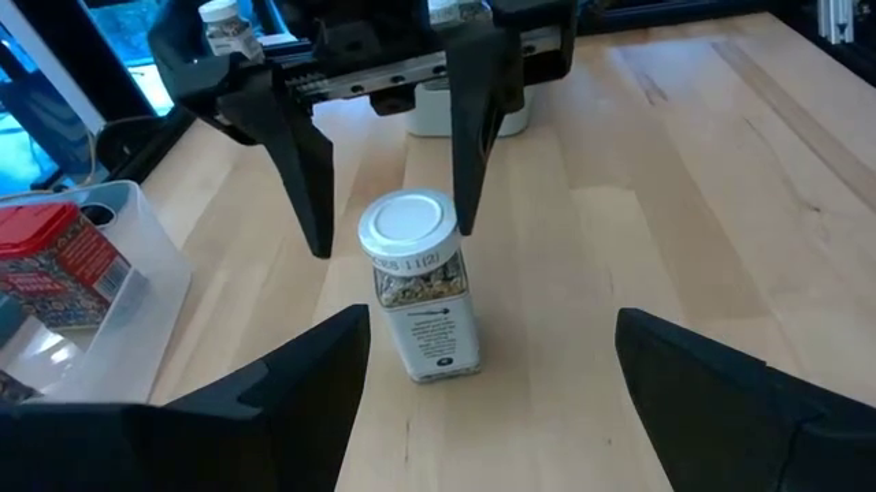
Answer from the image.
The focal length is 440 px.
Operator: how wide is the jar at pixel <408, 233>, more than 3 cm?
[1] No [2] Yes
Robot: 2
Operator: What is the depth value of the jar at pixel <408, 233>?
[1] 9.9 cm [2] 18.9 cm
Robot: 2
